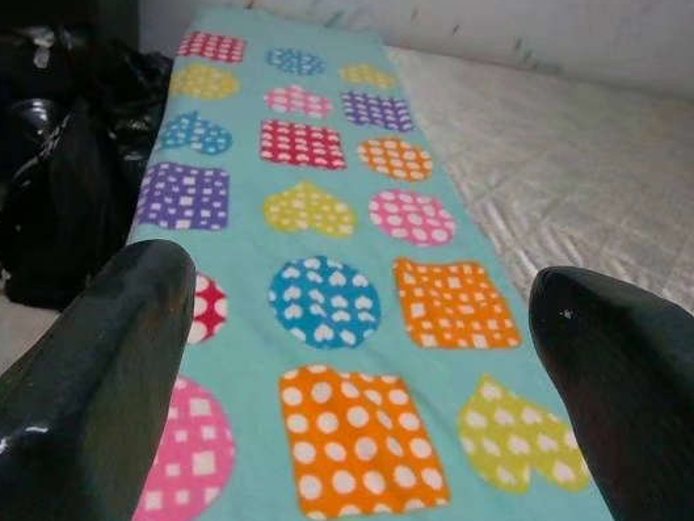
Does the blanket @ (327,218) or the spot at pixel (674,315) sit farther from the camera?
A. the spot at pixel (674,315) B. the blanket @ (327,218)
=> B.
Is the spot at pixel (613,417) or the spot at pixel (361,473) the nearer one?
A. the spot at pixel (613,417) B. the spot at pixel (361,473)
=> A.
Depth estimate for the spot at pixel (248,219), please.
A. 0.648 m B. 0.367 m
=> A.
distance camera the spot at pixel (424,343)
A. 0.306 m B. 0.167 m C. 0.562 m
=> C.
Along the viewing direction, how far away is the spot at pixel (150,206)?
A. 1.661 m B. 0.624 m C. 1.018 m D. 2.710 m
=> B.
